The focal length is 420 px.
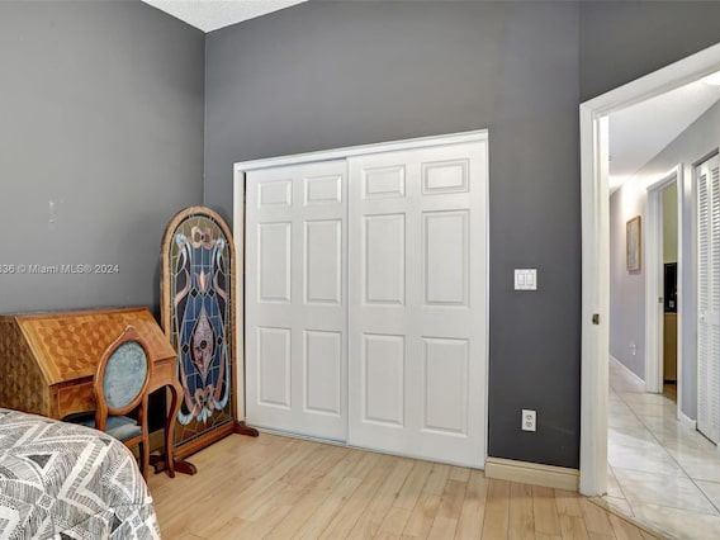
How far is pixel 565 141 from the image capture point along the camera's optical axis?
2.29 m

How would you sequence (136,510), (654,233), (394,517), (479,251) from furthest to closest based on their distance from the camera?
(654,233)
(479,251)
(394,517)
(136,510)

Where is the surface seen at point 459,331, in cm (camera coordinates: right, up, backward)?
(61, -37, -257)

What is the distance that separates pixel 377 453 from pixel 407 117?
7.15 feet

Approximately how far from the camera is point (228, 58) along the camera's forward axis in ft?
10.7

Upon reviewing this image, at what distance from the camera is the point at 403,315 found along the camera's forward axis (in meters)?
2.72

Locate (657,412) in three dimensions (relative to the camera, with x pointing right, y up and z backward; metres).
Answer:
(2.61, -1.25, -3.68)

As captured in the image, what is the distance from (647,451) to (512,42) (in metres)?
2.77

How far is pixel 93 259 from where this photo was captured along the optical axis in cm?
260

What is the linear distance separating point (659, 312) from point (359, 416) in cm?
348

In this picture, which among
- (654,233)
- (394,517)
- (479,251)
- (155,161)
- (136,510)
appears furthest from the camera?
(654,233)

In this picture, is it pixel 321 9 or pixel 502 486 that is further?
pixel 321 9

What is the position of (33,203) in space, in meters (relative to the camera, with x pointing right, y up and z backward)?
(-1.78, 0.36, -2.32)

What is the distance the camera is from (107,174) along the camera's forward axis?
106 inches

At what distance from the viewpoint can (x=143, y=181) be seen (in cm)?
291

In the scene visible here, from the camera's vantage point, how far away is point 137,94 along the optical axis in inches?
112

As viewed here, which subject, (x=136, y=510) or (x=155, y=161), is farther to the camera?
(x=155, y=161)

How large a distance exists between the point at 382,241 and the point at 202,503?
178 centimetres

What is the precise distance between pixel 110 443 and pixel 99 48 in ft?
7.81

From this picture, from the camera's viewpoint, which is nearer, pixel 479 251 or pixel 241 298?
pixel 479 251

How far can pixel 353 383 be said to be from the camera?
286 centimetres

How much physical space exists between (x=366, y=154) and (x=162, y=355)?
1.75 m

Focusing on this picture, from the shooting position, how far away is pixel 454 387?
2.58 metres
